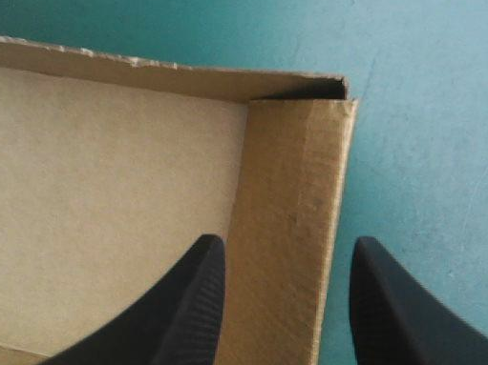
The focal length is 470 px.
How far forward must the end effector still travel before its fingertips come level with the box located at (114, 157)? approx. 160 mm
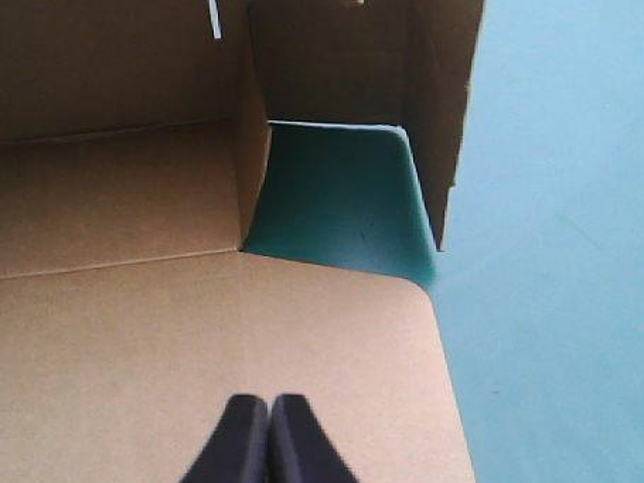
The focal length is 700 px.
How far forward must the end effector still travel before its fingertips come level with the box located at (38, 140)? approx. 325 mm
